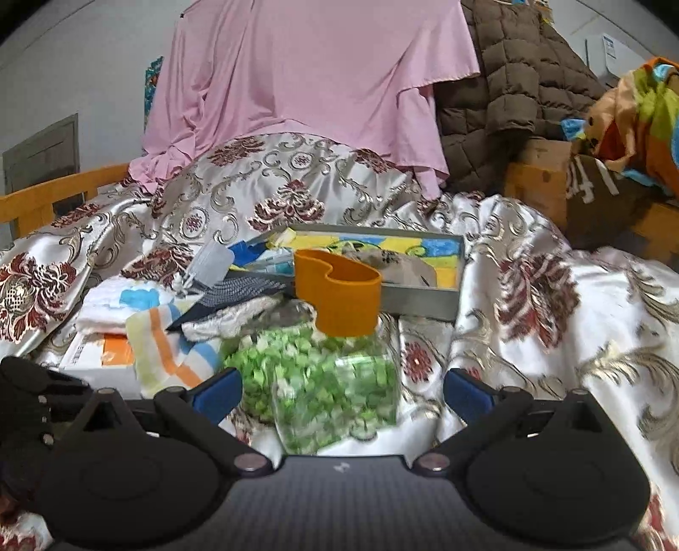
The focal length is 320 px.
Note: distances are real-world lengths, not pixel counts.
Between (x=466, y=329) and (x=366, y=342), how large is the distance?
4.39 inches

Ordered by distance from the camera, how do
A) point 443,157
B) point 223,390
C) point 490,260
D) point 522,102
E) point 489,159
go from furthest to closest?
point 443,157, point 489,159, point 522,102, point 490,260, point 223,390

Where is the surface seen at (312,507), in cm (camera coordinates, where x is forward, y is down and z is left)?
(4.3, 3.4, 0.5)

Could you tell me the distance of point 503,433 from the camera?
0.066 meters

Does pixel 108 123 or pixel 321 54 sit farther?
pixel 108 123

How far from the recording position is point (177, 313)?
0.264 m

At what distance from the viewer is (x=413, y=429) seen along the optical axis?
20.1 cm

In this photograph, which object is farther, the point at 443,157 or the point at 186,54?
the point at 186,54

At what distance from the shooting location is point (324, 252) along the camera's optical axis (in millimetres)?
260

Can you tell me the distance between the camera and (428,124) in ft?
2.407

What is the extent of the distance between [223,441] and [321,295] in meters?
0.162

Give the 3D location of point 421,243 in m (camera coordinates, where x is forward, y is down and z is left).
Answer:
(0.545, -0.092, -0.138)

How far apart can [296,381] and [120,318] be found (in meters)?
0.172

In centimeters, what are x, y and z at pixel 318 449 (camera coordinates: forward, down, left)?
(19.6, 10.4, 1.7)

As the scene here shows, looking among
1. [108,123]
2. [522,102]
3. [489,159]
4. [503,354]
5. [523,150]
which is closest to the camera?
[503,354]

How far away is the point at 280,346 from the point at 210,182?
0.572 meters

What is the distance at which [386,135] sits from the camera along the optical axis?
98.1cm

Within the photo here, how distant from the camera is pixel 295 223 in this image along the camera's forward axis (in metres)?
0.631

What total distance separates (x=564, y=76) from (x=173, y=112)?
1370mm

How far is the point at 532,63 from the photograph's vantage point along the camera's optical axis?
19.18 inches

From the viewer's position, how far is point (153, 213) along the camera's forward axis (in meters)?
0.642

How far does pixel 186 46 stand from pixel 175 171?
639mm

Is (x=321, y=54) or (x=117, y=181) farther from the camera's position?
(x=321, y=54)
